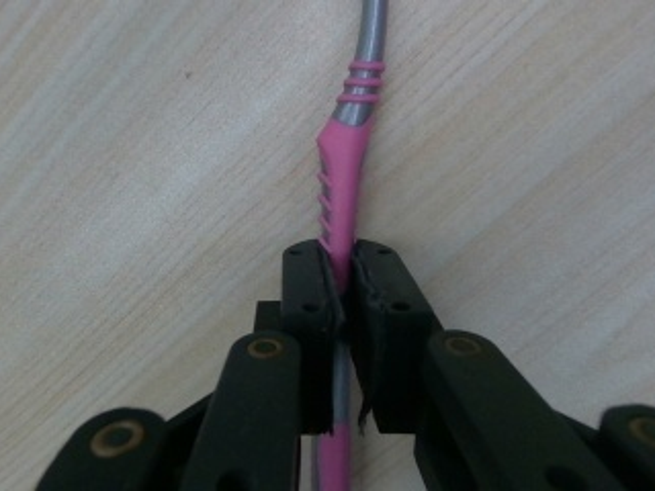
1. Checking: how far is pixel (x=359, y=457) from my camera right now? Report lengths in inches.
4.2 in
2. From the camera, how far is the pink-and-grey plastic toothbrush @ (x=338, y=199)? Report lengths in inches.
3.6 in
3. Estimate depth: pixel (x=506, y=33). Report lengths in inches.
4.0 in
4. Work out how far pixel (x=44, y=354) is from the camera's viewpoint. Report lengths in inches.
4.8 in
